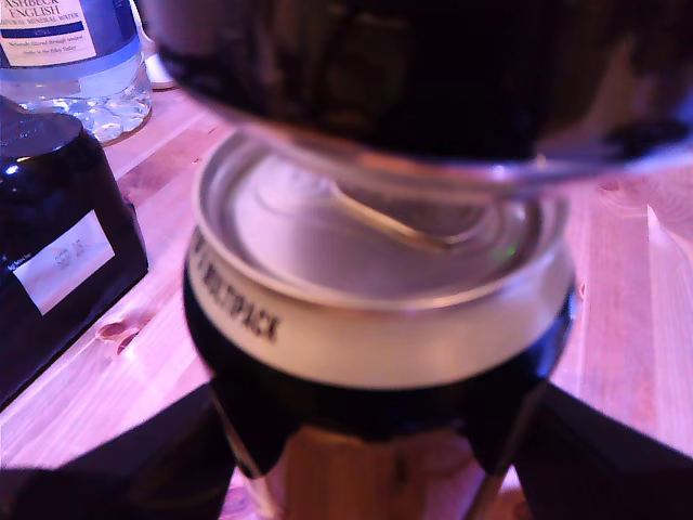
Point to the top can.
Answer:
(433, 77)

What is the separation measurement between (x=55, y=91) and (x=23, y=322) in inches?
10.64

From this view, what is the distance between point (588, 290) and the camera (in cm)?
37.4

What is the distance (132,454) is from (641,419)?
30.5cm

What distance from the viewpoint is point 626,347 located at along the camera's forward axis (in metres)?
0.336

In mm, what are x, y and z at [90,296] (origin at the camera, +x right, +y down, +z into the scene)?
(-177, 20, 331)

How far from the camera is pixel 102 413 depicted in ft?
0.964

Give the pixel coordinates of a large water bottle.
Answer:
(66,44)

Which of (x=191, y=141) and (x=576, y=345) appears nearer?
(x=576, y=345)

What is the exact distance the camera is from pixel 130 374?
31.4 cm

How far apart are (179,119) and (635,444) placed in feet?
1.866

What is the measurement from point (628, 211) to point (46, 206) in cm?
45.6

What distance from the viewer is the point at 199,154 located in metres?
0.506

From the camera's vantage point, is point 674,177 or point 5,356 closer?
point 5,356

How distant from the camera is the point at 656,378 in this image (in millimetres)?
318

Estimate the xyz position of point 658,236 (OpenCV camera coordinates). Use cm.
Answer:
(26.1, -2.5, 42.2)

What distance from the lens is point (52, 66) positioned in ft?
1.443

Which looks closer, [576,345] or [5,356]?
[5,356]

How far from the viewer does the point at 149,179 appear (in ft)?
1.547
